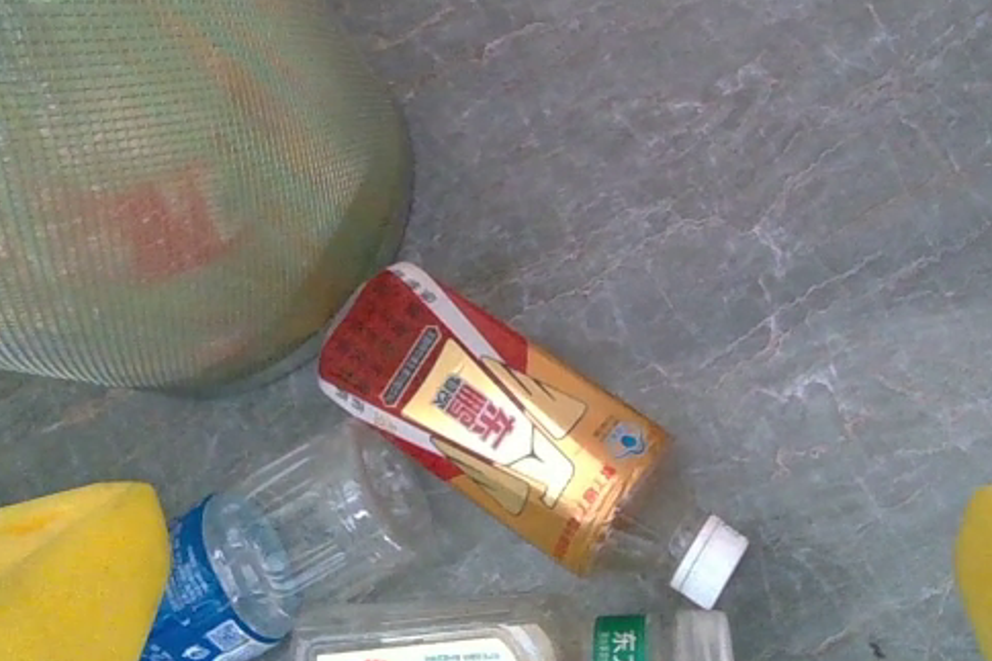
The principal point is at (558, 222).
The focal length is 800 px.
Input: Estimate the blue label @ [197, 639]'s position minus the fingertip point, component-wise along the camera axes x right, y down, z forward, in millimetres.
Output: (-141, 127, 215)
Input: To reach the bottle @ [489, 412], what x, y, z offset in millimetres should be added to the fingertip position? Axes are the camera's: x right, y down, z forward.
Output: (-26, 37, 210)
